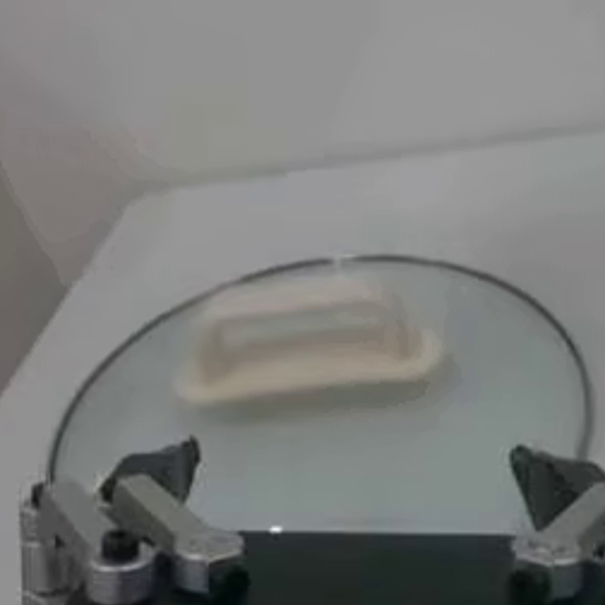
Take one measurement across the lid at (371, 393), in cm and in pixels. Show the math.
Real span ≈ 28.7 cm
Endpoints: (83, 390), (590, 397)
Apparent span = √((590 − 83)² + (397 − 390)²) = 507 px
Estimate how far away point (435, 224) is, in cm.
56.5
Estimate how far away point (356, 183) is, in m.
0.648
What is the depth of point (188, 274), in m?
0.572
